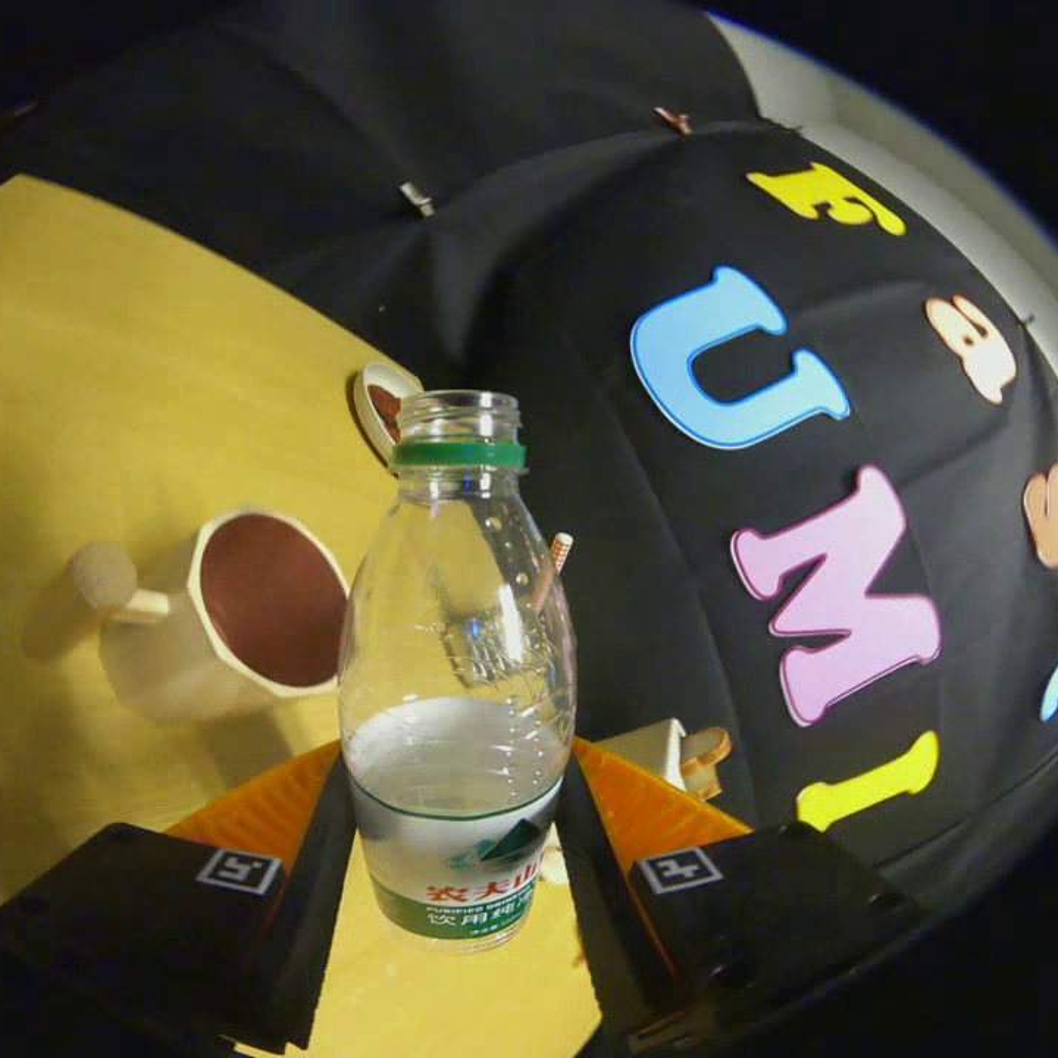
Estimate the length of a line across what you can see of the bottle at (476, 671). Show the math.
Actual size: about 5.5 cm
Edges: (340, 671), (573, 671)
Apparent size = 573 - 340 = 233 px
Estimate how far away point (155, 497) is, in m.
0.27
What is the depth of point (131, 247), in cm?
39.4
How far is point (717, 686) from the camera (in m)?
0.58
